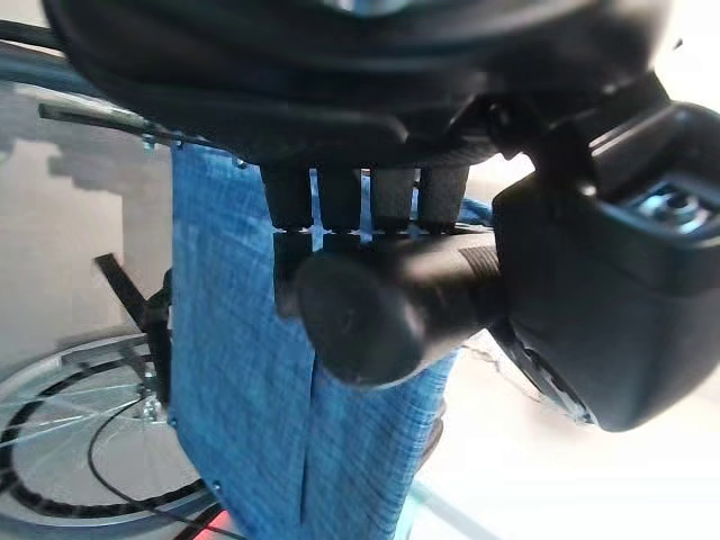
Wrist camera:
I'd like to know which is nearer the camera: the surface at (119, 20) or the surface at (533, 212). The surface at (119, 20) is closer to the camera.
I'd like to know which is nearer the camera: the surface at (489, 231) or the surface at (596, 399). The surface at (596, 399) is closer to the camera.
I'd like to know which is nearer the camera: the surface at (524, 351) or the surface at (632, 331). The surface at (632, 331) is closer to the camera.
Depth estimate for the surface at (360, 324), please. It's 9.0 centimetres away.
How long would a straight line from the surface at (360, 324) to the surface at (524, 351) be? ~4.5 centimetres
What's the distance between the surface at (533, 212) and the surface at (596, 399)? Estimated: 4.4 centimetres.
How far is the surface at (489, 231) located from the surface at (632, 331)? 6.6 centimetres or so.
